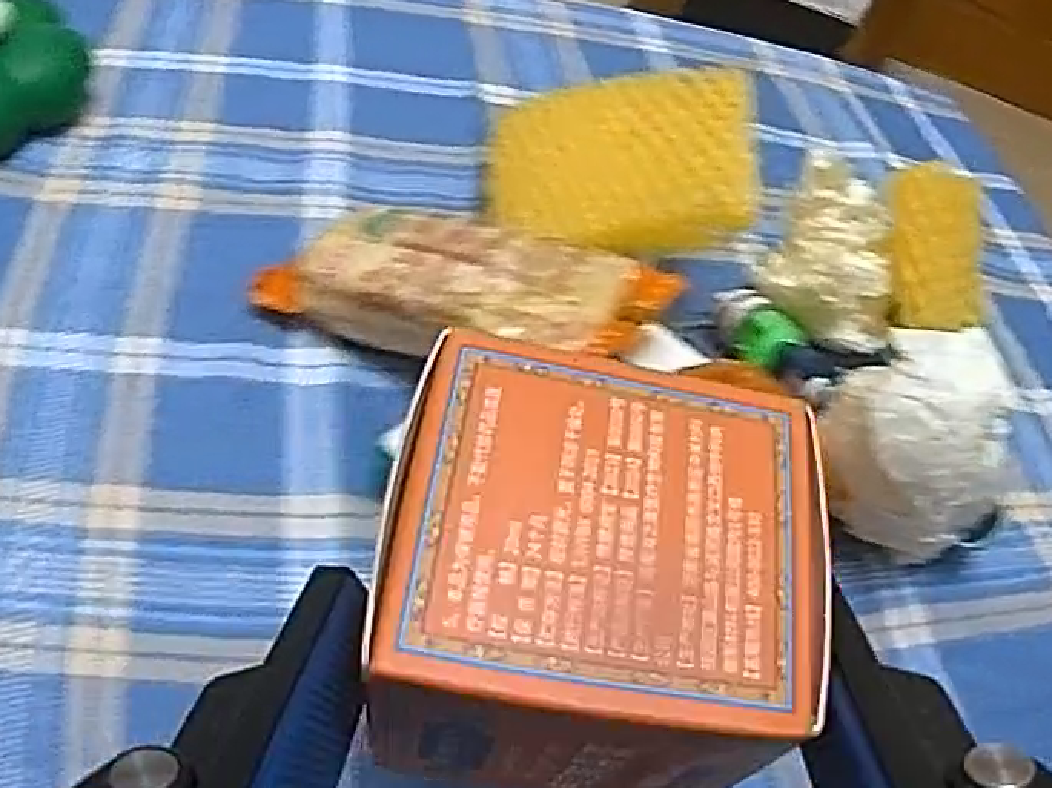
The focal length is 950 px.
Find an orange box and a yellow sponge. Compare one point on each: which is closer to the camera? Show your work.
Orange box: at (599, 567), depth: about 9.3 cm
Yellow sponge: at (642, 165), depth: about 26.5 cm
Compare the depths: 9.3 < 26.5
Closer to the camera: orange box
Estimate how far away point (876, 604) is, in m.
0.240
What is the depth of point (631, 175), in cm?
26.2
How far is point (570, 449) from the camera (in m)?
0.101
